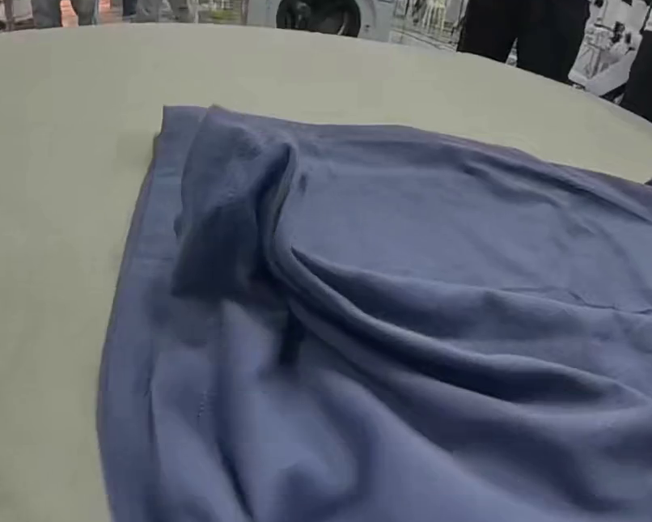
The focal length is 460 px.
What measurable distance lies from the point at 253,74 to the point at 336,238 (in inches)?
12.08

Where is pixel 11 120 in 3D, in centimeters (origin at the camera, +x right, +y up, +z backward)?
(-23.2, 12.0, -28.8)

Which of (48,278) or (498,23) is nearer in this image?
(48,278)

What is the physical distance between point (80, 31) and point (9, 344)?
714 mm

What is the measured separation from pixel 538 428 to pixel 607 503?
3.8 centimetres

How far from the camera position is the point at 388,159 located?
26.9cm

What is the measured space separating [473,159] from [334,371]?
0.659ft

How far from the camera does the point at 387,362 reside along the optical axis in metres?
0.139

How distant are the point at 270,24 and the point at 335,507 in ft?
6.421

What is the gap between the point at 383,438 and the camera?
0.117 meters

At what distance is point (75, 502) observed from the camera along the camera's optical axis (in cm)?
9.4

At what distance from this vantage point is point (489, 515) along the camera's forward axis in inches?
4.22

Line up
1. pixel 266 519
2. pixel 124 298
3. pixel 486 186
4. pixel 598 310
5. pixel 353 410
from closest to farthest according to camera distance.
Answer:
pixel 266 519 → pixel 353 410 → pixel 124 298 → pixel 598 310 → pixel 486 186

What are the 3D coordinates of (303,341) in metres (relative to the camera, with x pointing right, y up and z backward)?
(-0.007, -0.025, -0.143)

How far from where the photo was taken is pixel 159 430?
0.115 meters

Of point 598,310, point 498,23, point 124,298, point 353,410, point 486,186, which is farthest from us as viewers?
point 498,23

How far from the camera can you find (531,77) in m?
0.882

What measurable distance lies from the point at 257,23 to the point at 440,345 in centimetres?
190.3

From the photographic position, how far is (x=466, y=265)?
208 millimetres

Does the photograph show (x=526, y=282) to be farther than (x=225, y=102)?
No

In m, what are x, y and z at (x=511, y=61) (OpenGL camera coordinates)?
(0.654, 0.693, -1.447)

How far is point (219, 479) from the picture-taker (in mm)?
101

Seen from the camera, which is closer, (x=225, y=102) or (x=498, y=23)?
(x=225, y=102)
